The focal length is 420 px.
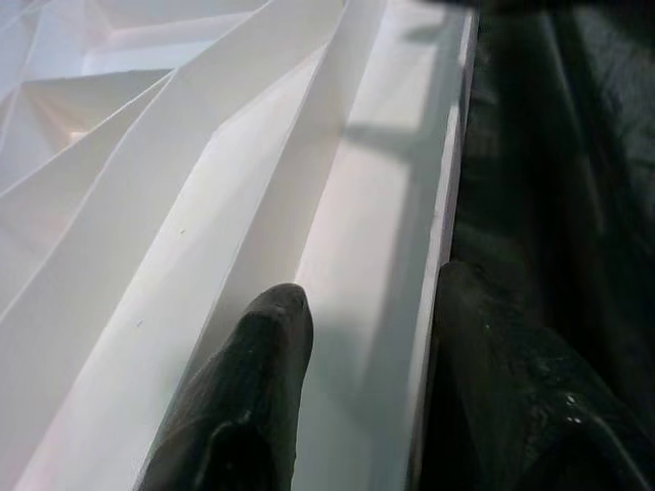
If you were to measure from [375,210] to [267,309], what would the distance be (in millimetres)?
97

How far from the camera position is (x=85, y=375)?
5.94 inches

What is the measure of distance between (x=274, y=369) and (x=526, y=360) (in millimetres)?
39

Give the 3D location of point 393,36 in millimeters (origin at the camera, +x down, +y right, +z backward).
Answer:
(-106, 32, -212)

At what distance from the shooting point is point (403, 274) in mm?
145

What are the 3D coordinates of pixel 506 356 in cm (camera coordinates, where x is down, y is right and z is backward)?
(1.8, 2.8, -6.6)

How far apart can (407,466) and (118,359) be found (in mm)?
113

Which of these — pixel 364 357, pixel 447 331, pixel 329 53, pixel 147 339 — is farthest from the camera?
pixel 329 53

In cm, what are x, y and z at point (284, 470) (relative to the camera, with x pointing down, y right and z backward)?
(3.7, -0.8, -6.8)

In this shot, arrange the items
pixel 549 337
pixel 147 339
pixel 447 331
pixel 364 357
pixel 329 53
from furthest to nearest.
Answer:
pixel 329 53 → pixel 147 339 → pixel 364 357 → pixel 447 331 → pixel 549 337

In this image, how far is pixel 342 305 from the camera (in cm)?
14.0

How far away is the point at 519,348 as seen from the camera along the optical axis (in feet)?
0.215

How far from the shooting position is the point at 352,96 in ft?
0.671

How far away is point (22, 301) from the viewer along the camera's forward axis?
139 mm

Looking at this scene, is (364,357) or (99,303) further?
(99,303)

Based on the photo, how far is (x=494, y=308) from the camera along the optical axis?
75mm

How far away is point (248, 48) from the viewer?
0.672 ft

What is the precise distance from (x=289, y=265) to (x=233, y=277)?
22mm

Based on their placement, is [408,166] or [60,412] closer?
[60,412]

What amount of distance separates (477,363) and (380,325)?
6.1 cm

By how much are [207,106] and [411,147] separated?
102mm

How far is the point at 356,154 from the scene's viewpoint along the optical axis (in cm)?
18.7

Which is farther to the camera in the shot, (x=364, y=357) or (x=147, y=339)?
(x=147, y=339)
